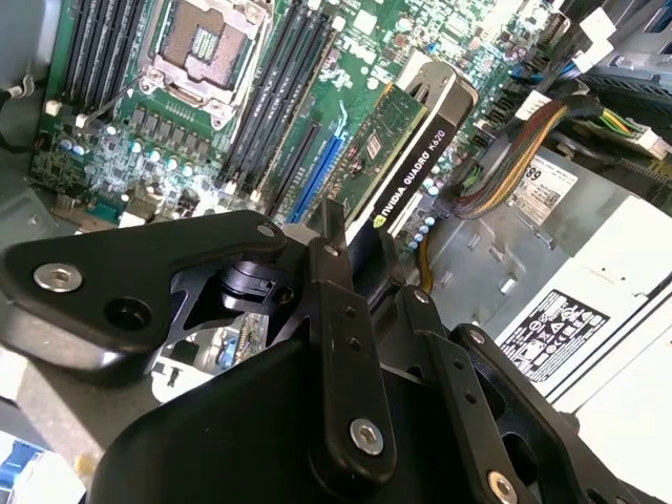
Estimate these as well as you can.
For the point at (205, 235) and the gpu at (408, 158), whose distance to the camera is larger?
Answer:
the gpu at (408, 158)
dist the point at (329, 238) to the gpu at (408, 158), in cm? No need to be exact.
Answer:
roughly 4 centimeters
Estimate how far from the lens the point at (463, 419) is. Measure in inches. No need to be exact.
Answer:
roughly 3 inches
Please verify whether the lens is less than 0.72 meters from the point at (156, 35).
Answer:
yes
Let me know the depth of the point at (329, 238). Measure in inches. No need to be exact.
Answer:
roughly 5 inches
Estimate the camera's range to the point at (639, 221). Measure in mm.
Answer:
roughly 227 millimeters
